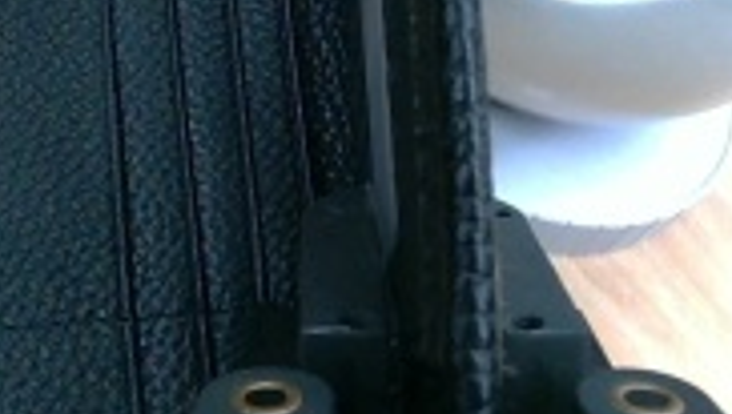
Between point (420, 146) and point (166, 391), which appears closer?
point (420, 146)

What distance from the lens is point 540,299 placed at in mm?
84

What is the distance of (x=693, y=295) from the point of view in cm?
24.1

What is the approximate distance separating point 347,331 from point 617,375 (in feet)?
0.078

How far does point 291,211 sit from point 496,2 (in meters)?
0.076

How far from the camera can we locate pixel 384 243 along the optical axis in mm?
95

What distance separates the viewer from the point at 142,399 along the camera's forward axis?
10.7 centimetres

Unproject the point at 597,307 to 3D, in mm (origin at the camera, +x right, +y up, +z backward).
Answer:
(58, -26, -225)

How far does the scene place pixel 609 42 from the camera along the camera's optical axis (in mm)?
173

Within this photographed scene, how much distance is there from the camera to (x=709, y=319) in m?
0.239

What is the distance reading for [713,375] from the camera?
22.8 cm

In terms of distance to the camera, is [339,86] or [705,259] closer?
[339,86]

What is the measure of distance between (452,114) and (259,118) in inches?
2.21

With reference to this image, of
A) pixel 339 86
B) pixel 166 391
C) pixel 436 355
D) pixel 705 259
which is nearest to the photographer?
pixel 436 355

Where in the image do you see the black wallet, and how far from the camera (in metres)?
[6, 126], 0.116 metres

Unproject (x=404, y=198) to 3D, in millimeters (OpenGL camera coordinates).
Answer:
(4, 1, -84)

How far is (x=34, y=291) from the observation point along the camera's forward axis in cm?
10.9
